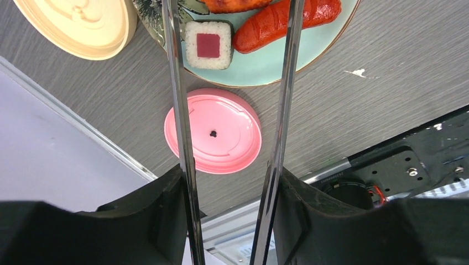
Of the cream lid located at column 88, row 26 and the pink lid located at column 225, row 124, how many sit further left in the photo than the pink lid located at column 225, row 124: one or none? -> one
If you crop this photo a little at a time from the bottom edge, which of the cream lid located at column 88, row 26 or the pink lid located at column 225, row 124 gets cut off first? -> the pink lid
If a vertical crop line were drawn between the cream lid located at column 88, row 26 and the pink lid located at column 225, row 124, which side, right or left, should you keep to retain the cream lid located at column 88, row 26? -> left
